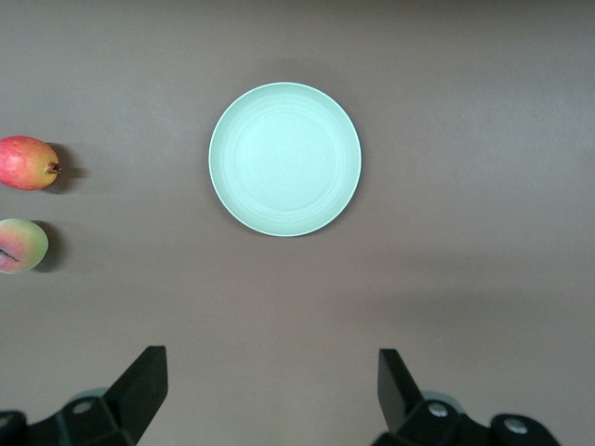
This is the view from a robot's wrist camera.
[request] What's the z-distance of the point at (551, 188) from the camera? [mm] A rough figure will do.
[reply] Estimated at 555 millimeters.
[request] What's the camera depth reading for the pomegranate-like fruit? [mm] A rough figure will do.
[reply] About 498 millimeters from the camera.
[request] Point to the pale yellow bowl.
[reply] I can't answer that: there isn't a pale yellow bowl in the photo.
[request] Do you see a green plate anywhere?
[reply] Yep
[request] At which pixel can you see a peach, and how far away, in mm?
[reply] (20, 243), 518 millimeters
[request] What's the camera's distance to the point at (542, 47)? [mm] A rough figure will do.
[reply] Its depth is about 528 millimeters.
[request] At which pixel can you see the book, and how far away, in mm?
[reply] I can't spot any book.
